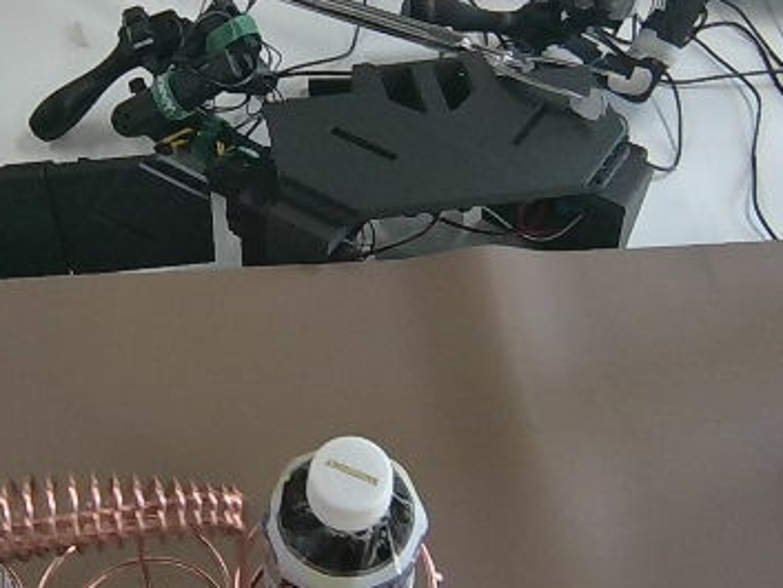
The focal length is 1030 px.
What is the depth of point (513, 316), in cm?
66.9
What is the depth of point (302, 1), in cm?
93.8
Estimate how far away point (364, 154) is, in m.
0.722
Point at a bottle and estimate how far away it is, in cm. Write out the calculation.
Position in the image: (344, 520)
Edges: (267, 559), (418, 559)
Size in the image = 418 - 267 = 151 px
Physical size ≈ 6.0 cm
Depth = focal length · physical size / size in the image = 1030 · 6.0 / 151 = 40.9 cm
